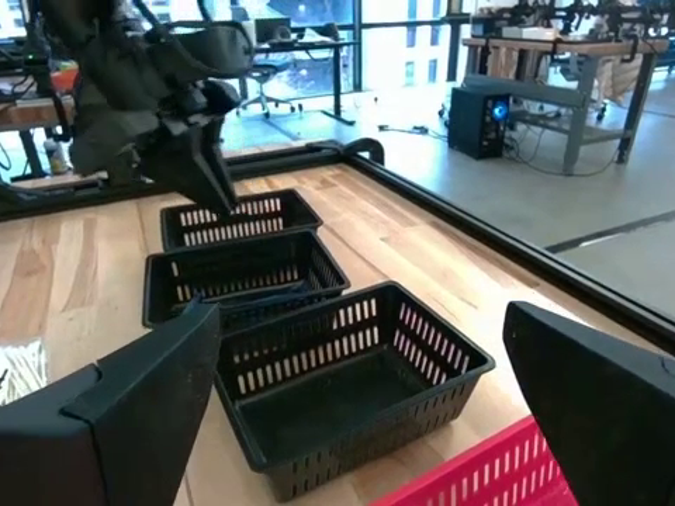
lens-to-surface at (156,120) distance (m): 0.30
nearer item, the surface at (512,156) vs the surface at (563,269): surface at (563,269)
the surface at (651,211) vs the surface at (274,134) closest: surface at (651,211)
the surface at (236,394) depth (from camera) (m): 0.31
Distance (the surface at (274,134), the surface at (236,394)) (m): 3.89
